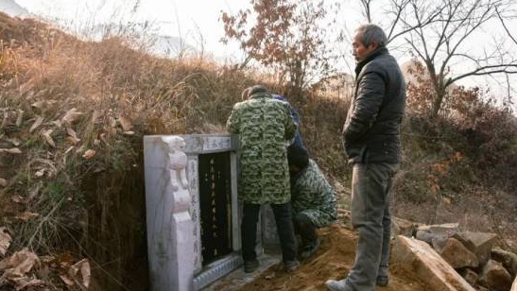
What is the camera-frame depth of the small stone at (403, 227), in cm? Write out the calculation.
Opposite edges: (391, 226), (418, 226)
Physical span across the line of sight: about 36.6 cm
Apparent span = 418 - 391 = 27 px
Focal length: about 440 px
Depth = focal length * physical span / apparent span = 440 * 36.6 / 27 = 596.4 cm
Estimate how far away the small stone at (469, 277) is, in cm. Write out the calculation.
Opposite edges: (461, 270), (478, 284)
Physical span across the line of sight: about 24.7 cm
Apparent span = sqrt((478 - 461)^2 + (284 - 270)^2) = 22 px
Depth = focal length * physical span / apparent span = 440 * 24.7 / 22 = 494.0 cm
